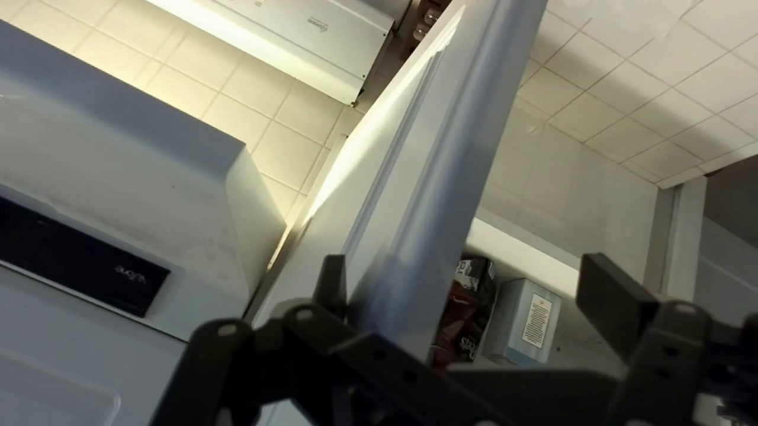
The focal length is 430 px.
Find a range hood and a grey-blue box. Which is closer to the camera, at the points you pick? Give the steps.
Range hood: pixel (177, 171), depth ≈ 31.6 cm
Grey-blue box: pixel (524, 319), depth ≈ 68.9 cm
Compare the depths: 31.6 < 68.9
Answer: range hood
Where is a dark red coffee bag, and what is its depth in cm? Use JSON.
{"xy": [468, 308], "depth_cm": 75.1}
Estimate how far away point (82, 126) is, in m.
0.306
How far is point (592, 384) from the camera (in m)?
0.091
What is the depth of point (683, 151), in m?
0.984
